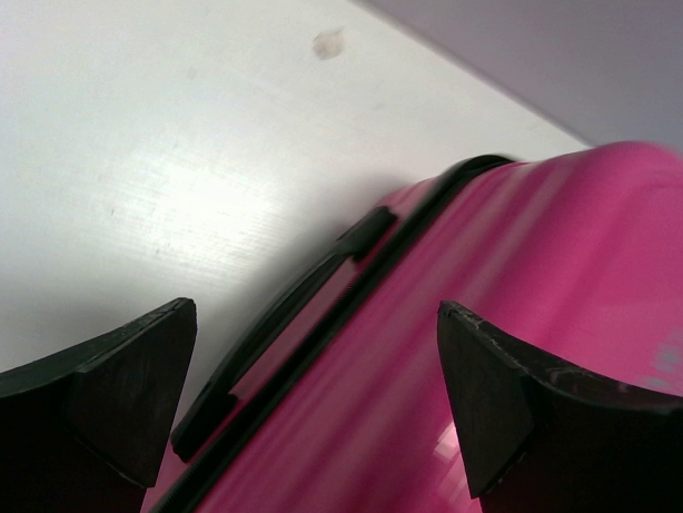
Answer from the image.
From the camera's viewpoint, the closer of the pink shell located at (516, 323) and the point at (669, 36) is the pink shell located at (516, 323).
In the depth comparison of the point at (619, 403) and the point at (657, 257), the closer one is the point at (619, 403).
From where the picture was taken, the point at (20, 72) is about 29.2 centimeters away.
